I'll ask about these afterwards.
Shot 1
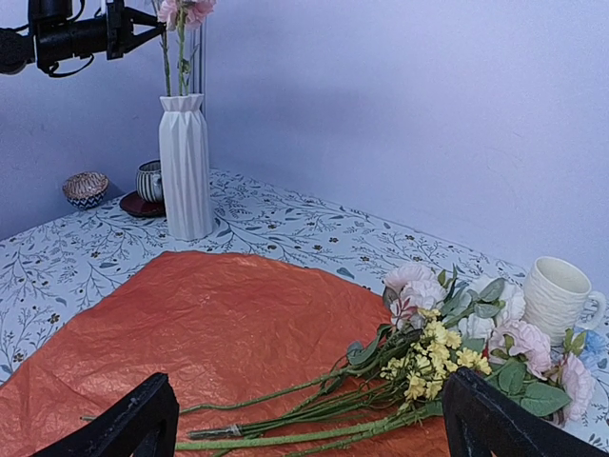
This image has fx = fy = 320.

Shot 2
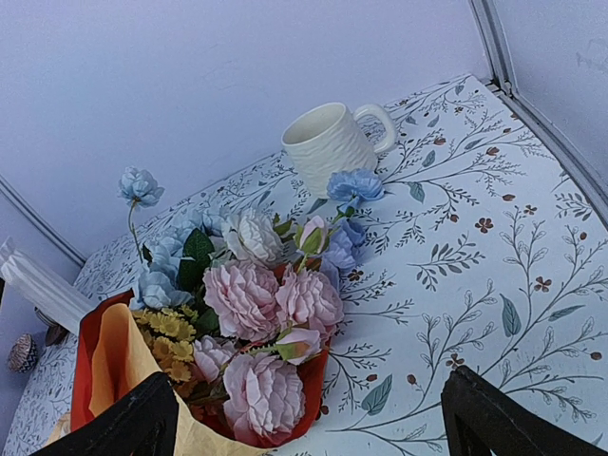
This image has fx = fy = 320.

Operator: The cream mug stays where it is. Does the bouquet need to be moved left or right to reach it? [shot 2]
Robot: right
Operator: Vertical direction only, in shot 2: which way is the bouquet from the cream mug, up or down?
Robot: down
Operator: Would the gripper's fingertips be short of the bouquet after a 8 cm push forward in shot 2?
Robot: yes
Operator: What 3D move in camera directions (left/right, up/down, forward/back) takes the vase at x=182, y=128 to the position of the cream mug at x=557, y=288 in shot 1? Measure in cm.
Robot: 48.1 cm to the right / 21.9 cm down / 15.1 cm back
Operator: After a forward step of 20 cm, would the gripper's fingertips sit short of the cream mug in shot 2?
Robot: yes
